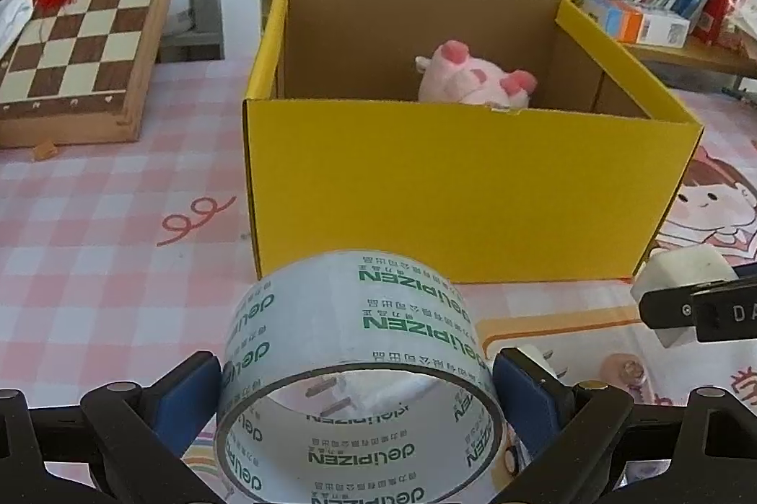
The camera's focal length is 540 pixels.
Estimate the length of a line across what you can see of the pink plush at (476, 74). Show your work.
True span ≈ 9.2 cm
Edges: (417, 69), (536, 79)
Span in the image = √((536 - 417)² + (79 - 69)²) = 119 px
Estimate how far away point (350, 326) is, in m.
0.122
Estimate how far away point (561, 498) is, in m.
0.062
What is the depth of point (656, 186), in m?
0.267
